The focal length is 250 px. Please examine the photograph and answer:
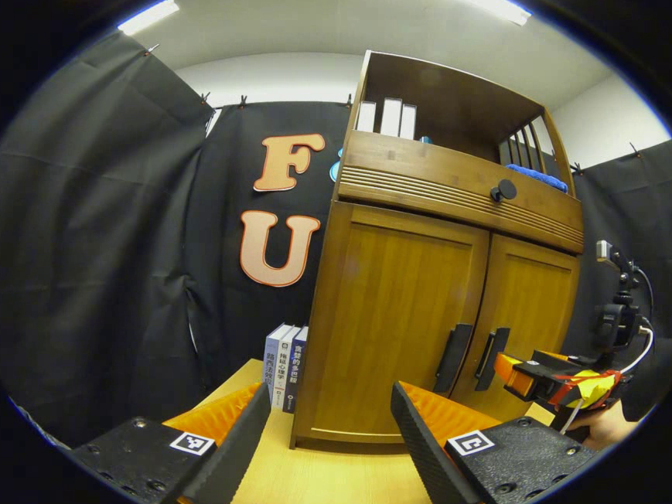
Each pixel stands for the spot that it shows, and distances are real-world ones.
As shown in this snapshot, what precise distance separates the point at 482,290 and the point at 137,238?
40.16 inches

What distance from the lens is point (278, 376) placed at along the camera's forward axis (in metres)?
0.58

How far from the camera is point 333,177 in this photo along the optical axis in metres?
0.98

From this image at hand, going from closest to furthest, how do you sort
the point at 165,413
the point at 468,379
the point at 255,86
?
the point at 468,379, the point at 165,413, the point at 255,86

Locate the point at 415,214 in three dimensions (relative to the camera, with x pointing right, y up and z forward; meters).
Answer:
(0.131, 0.071, 0.390)

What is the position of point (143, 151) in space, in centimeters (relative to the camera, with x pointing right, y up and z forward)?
(-69.4, 42.8, 62.5)

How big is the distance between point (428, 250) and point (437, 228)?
4.5cm

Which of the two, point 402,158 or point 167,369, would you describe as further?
point 167,369

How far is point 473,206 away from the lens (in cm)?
37.4

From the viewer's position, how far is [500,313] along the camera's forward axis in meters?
0.36

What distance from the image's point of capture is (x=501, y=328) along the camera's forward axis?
0.33 m

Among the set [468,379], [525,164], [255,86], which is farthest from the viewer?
[255,86]

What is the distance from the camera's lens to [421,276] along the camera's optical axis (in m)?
0.38

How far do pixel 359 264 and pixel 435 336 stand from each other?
7.52 inches

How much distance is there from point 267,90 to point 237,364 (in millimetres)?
1611

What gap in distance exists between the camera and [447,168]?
382mm

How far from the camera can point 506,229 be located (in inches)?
14.51

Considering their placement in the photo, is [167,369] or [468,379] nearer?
[468,379]

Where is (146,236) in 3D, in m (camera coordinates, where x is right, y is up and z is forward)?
(-0.703, 0.075, 0.723)

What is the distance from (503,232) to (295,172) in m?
0.84

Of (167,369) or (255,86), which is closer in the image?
(167,369)

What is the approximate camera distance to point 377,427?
0.37 m

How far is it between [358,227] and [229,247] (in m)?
0.78
